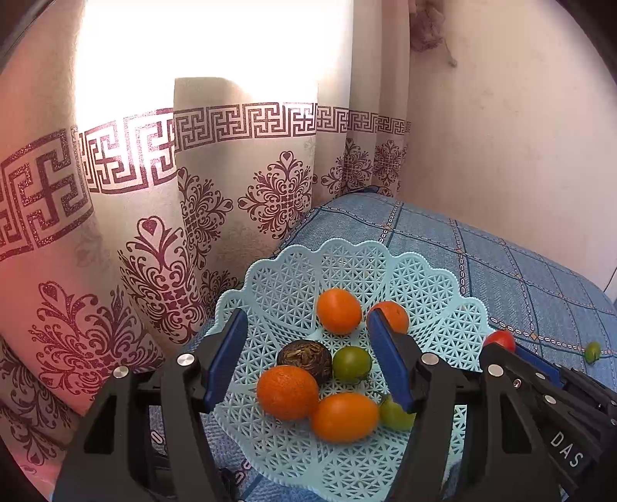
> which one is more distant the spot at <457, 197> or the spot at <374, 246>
Checking the spot at <457, 197> against the spot at <374, 246>, the farther from the camera turns out to be the spot at <457, 197>.
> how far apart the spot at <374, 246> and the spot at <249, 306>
The 3D distance between the spot at <374, 246> and the spot at <249, 306> comes to 13.1 centimeters.
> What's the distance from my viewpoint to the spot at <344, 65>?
Looking through the camera, the spot at <344, 65> is about 32.8 centimeters away.
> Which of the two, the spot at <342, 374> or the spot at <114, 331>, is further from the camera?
Between the spot at <114, 331> and the spot at <342, 374>, the one that lies farther from the camera is the spot at <342, 374>.
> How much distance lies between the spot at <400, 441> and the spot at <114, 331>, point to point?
Straight-line distance, the spot at <400, 441> to the spot at <114, 331>: 20.1 centimeters.
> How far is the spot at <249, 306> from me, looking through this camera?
From the viewpoint of this photo, the spot at <249, 306> is 17.8 centimeters away.
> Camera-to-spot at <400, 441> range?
Looking through the camera, the spot at <400, 441> is about 11.3 centimeters away.
